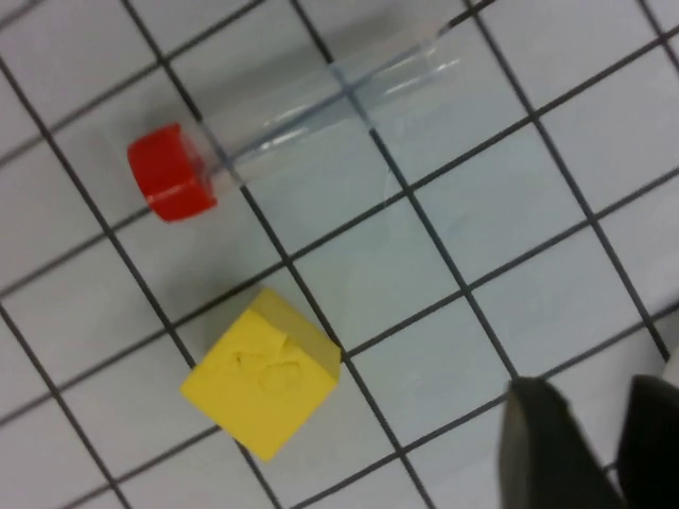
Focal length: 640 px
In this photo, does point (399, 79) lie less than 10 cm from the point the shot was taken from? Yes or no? No.
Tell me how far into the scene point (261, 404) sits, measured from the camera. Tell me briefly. Point (261, 404) lies at roughly 19.5 cm from the camera.
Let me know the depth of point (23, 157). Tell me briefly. The camera's distance to point (23, 157) comes out to 23.0 cm.
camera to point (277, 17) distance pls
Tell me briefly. The z-distance from the camera to point (277, 17) is 22.4 cm.
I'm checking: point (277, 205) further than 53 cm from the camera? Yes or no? No.
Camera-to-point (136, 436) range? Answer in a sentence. From the look of it, point (136, 436) is 23.4 cm from the camera.
